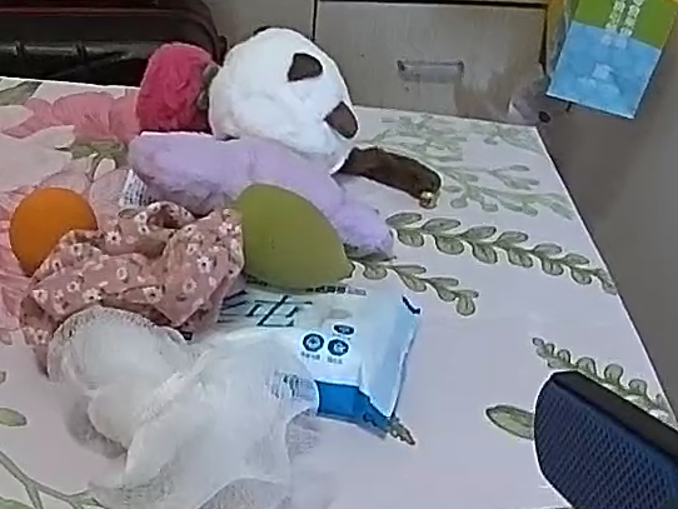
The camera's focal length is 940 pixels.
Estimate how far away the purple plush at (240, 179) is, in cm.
44.3
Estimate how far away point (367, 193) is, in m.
0.507
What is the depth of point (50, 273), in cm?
35.7
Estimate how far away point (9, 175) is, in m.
0.503
